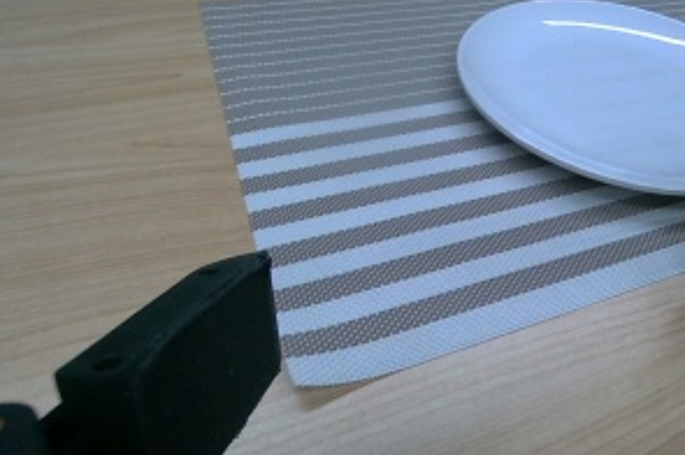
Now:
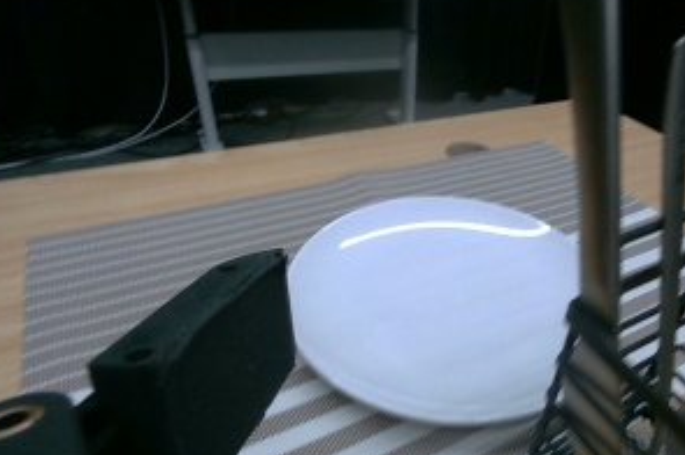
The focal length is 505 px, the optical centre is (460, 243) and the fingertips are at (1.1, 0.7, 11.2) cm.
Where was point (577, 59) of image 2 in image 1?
out of view
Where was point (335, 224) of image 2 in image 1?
[496, 13]
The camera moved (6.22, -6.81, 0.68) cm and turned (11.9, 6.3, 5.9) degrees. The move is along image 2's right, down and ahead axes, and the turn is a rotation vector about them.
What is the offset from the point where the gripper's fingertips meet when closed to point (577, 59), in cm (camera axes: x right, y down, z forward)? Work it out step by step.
In image 1: out of view, so can't triangulate
Estimated depth ≈ 11.6 cm
Right of the camera = (x - centre x) × depth / focal length = (577 - 460) × 11.6 / 505 = 2.7 cm
Down from the camera = (y - centre y) × depth / focal length = (59 - 243) × 11.6 / 505 = -4.2 cm
From the fingertips = (right, down, depth) - fingertips = (2.7, -4.2, 11.6) - (1.1, 0.7, 11.2) = (1.6, -4.9, 0.4) cm
Between the fingers? no
